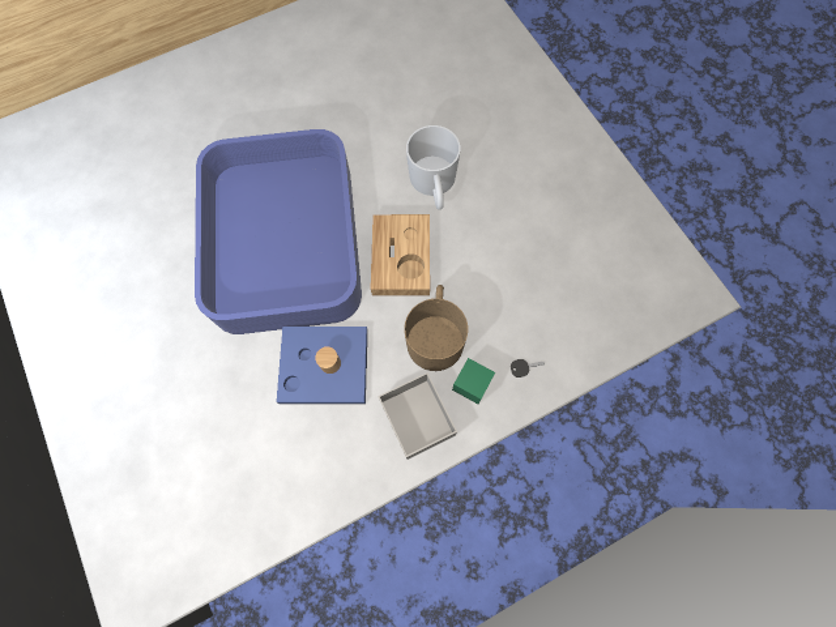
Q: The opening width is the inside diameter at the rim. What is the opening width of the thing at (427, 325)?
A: 3.1 in
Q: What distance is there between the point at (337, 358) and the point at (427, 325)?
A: 5.4 in
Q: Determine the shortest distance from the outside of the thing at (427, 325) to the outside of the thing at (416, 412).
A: 0.5 in
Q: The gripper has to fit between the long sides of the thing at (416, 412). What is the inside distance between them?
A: 2.6 in
